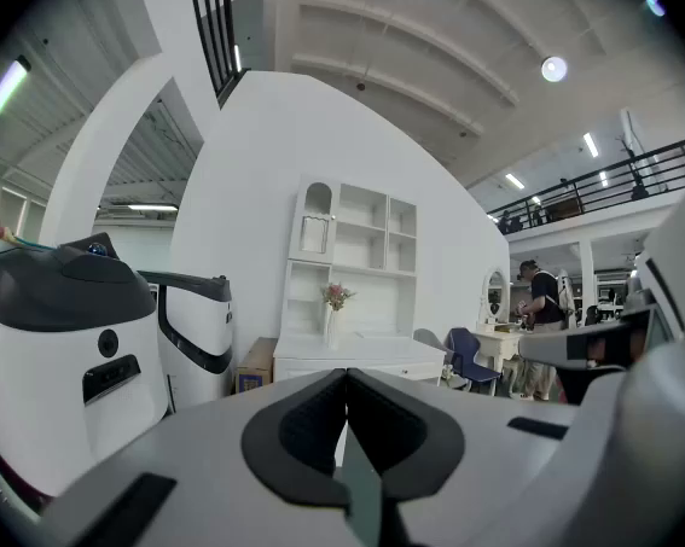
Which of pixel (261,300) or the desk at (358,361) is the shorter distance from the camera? the desk at (358,361)
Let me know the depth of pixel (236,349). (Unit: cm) 122.7 cm
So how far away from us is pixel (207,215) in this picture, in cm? 125.6 cm
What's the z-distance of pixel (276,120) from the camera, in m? 1.465 m
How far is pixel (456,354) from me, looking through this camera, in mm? 1479 mm
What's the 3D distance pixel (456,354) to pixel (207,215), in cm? 250.6 cm
